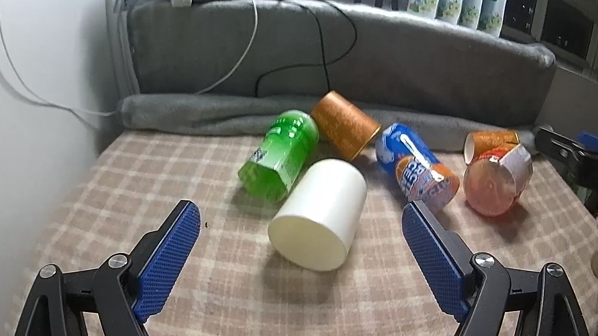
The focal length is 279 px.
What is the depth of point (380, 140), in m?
0.368
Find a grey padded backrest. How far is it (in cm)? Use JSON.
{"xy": [374, 51], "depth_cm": 41.4}
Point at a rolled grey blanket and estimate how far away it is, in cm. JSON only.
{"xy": [225, 115], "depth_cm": 42.0}
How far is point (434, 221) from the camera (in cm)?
9.1
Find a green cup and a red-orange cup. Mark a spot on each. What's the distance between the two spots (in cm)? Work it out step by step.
Green cup: at (280, 160), depth ~ 30.2 cm
Red-orange cup: at (497, 181), depth ~ 27.7 cm
Offset across the image ~ 26.6 cm
Depth offset = 30.2 - 27.7 = 2.5 cm
Total distance = sqrt(offset across the image**2 + depth offset**2) = sqrt(26.6**2 + 2.5**2) = 26.7 cm
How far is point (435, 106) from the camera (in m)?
0.458
